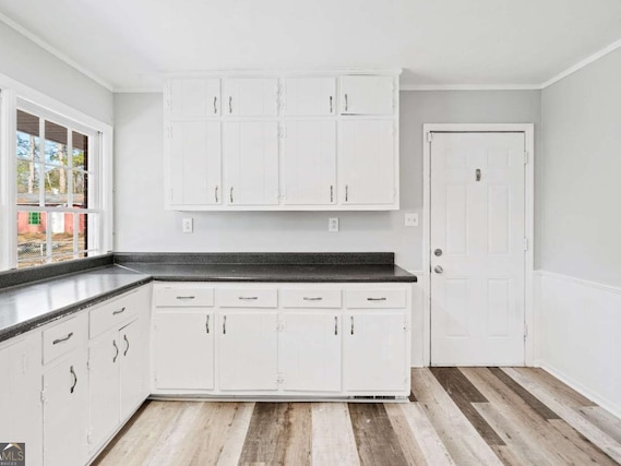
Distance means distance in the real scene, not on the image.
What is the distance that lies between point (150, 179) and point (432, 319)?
8.80 feet

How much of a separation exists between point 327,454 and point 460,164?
96.0 inches

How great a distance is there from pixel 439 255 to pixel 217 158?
199 centimetres

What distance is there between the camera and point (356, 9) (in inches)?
82.0

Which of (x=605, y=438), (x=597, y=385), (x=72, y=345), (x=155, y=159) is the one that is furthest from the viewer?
(x=155, y=159)

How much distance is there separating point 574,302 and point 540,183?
100cm

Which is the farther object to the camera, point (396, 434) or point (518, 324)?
point (518, 324)

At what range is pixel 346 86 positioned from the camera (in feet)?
9.52

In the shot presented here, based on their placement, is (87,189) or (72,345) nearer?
(72,345)

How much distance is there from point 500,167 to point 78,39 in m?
3.25

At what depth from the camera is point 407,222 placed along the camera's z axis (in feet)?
10.8

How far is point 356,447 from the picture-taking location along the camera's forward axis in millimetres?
2147

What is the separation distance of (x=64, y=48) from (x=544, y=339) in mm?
4193

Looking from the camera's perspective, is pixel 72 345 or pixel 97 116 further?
pixel 97 116

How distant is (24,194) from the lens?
242 centimetres

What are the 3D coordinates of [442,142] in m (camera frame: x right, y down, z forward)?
(1.11, -0.77, 3.29)

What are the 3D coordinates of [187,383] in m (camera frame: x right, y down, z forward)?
(-0.84, 1.02, 2.62)

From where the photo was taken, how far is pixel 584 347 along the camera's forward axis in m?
2.81

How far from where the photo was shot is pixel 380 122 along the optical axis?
9.56 feet

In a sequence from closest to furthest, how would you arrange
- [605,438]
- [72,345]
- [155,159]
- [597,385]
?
[72,345] → [605,438] → [597,385] → [155,159]

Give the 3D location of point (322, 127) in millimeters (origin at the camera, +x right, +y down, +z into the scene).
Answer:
(89, -798, 2922)

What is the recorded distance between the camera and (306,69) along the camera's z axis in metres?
2.88

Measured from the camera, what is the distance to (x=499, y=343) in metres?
3.32
